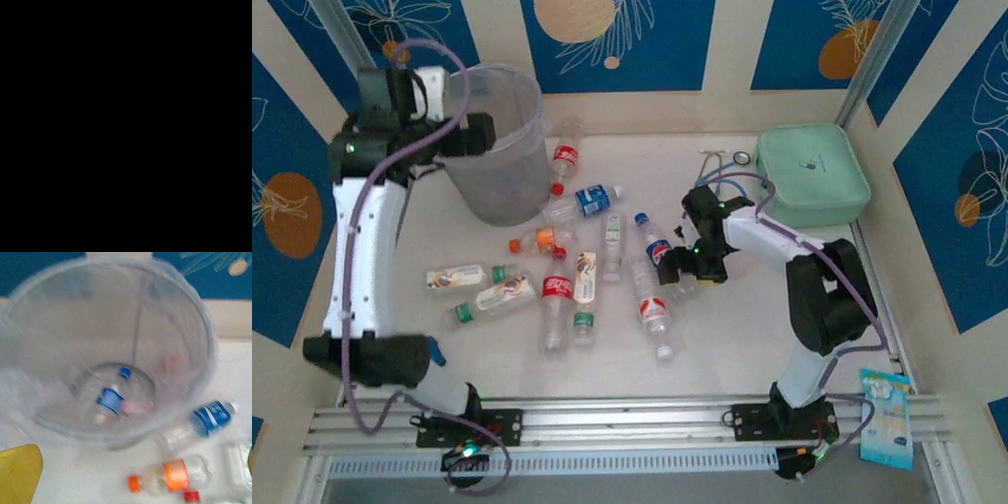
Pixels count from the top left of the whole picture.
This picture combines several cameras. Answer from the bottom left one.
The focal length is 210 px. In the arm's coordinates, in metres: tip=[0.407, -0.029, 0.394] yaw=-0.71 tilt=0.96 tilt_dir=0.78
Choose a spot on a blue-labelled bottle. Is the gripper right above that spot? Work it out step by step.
Blue-labelled bottle: pixel (110, 400)
Where the gripper would land: (124, 482)
Offset right in the picture ≈ -0.036 m
Offset up in the picture ≈ 0.155 m
Picture right, in the arm's axes = (cos(yaw), sin(yaw)) = (cos(-0.71), sin(-0.71)) = (0.758, -0.652)
Picture up, in the arm's axes = (-sin(yaw), cos(yaw)) = (0.652, 0.758)
Move = offset right × picture right + offset up × picture up = -0.036 × (0.758, -0.652) + 0.155 × (0.652, 0.758) = (0.074, 0.141) m
Target = tip + move = (0.407, -0.029) + (0.074, 0.141) = (0.481, 0.112) m
Distance to move = √(0.074² + 0.141²) = 0.159 m
Lined up (within 0.02 m)? 0.159 ≥ 0.02, so no
